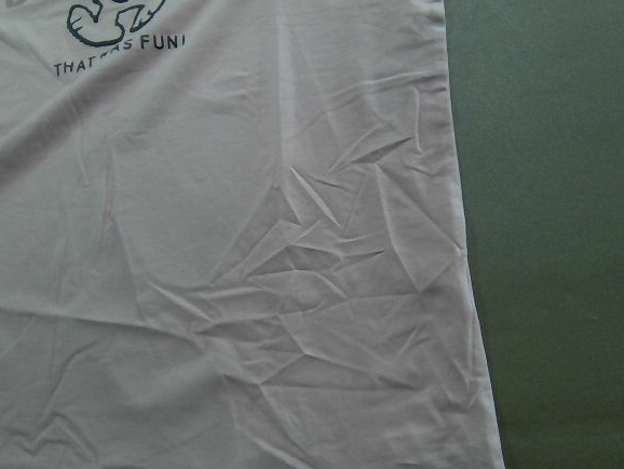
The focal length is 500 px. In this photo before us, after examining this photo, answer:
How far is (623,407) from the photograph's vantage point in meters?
0.25

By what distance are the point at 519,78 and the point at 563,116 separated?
0.118 ft

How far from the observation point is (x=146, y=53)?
37.2cm

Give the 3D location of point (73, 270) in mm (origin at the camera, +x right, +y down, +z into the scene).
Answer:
(-160, 24, 340)

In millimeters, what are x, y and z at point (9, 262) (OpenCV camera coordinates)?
(-210, 19, 351)

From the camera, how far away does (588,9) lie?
0.31 meters

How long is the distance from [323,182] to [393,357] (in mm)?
116

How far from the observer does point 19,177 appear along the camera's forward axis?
0.37 m

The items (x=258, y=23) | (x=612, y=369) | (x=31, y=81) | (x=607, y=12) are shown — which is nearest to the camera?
(x=612, y=369)

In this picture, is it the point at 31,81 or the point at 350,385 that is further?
the point at 31,81

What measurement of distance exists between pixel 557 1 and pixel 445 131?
113mm

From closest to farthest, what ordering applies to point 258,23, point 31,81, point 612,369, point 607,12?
1. point 612,369
2. point 607,12
3. point 258,23
4. point 31,81

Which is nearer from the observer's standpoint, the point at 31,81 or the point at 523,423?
the point at 523,423

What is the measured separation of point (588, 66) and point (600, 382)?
0.611 ft

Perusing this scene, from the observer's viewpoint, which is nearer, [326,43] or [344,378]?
[344,378]

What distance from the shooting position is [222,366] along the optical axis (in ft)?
0.99

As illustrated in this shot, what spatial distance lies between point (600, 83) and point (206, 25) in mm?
267

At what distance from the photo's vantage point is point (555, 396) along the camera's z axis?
0.853ft

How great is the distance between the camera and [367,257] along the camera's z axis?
0.986ft

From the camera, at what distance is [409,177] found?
30.7 centimetres

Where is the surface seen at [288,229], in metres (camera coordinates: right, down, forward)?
(-0.015, -0.003, 0.315)

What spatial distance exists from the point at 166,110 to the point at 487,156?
0.22 metres

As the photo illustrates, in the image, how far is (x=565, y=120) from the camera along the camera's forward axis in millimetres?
296
